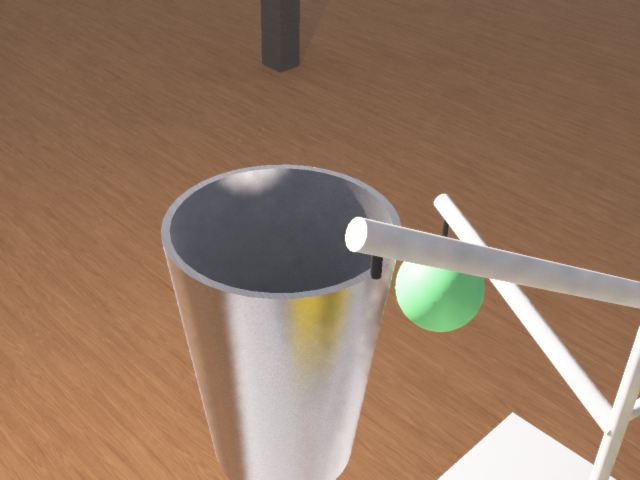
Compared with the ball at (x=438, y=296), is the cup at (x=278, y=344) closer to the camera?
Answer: yes
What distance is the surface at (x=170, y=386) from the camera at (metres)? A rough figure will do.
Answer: 1.8 m
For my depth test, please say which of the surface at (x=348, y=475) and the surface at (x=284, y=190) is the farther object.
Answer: the surface at (x=348, y=475)
